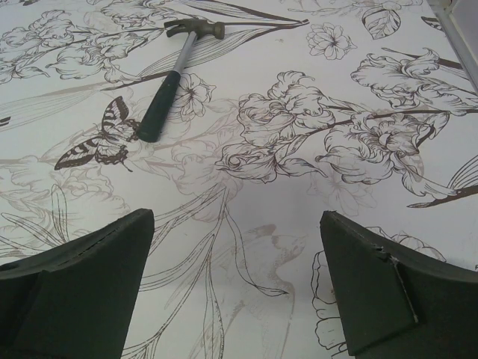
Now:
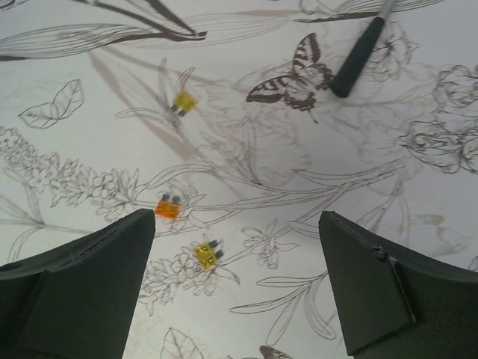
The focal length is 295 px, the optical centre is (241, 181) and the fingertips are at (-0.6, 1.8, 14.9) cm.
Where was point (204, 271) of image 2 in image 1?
out of view
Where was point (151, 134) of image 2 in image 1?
out of view
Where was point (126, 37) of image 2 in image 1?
out of view
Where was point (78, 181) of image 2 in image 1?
out of view
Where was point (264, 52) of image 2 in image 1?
[72, 122]
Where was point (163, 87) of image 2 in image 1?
out of view
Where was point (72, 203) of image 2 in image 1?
out of view
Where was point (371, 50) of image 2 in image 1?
[174, 97]
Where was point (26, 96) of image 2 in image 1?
out of view
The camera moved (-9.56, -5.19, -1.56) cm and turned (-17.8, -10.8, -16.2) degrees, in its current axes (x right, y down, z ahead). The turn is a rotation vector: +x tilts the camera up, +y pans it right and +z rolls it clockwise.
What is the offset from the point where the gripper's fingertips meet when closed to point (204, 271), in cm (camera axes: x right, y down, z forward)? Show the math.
Same point in image 1: out of view, so can't triangulate
Depth by eye ≈ 23.6 cm
Right of the camera = (x - centre x) × depth / focal length = (204 - 241) × 23.6 / 295 = -3.0 cm
Down from the camera = (y - centre y) × depth / focal length = (271 - 181) × 23.6 / 295 = 7.2 cm
Offset = (right, down, depth) - fingertips = (-3.0, 7.2, 23.6) - (-0.6, 1.8, 14.9) = (-2.4, 5.4, 8.7) cm
Would closing now pinch that exact spot? no
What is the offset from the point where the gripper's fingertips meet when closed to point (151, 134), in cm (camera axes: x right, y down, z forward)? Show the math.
Same point in image 1: out of view, so can't triangulate
Depth by eye ≈ 26.4 cm
Right of the camera = (x - centre x) × depth / focal length = (151 - 241) × 26.4 / 295 = -8.1 cm
Down from the camera = (y - centre y) × depth / focal length = (134 - 181) × 26.4 / 295 = -4.2 cm
Offset = (right, down, depth) - fingertips = (-8.1, -4.2, 26.4) - (-0.6, 1.8, 14.9) = (-7.5, -6.0, 11.5) cm
Would closing now pinch that exact spot? no
